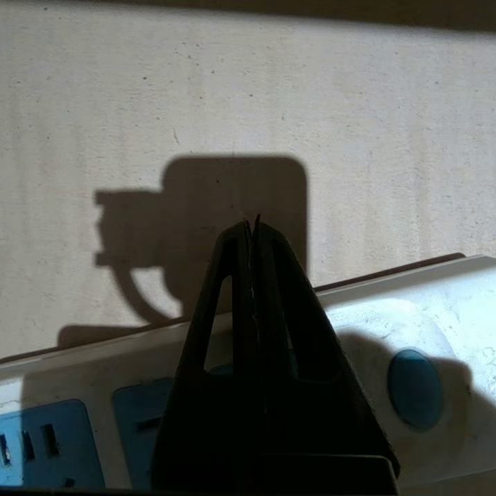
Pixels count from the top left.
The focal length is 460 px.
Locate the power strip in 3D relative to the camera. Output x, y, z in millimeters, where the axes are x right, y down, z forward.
61, 22, 114
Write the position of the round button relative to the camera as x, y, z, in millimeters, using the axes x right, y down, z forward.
53, 33, 113
